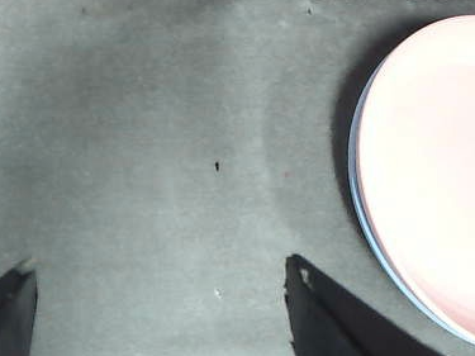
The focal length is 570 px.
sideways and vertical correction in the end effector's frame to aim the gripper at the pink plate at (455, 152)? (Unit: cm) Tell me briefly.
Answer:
Move 18.2 centimeters to the right and 6.4 centimeters down.
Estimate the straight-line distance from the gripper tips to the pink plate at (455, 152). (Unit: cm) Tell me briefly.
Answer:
Something like 30.0 centimeters.
